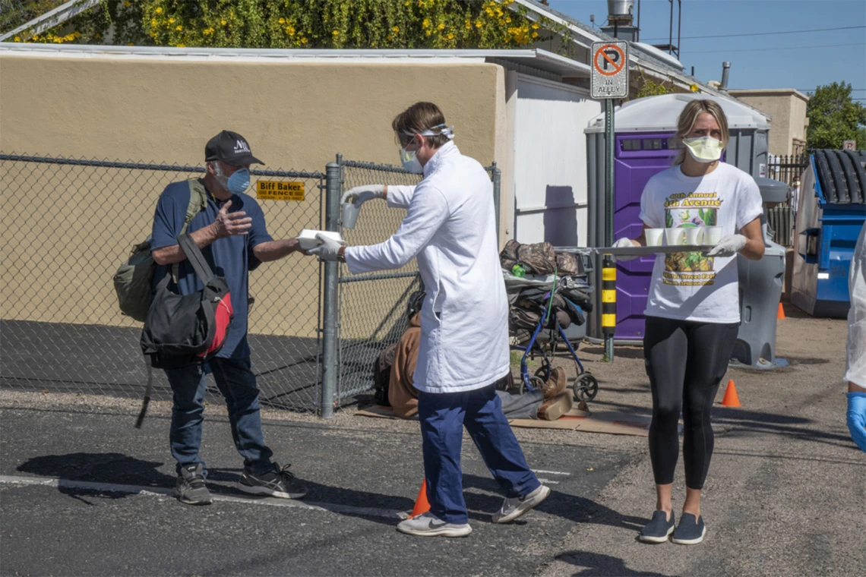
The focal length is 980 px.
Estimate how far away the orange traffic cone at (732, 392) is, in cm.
786.7
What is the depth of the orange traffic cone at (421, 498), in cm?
492.2
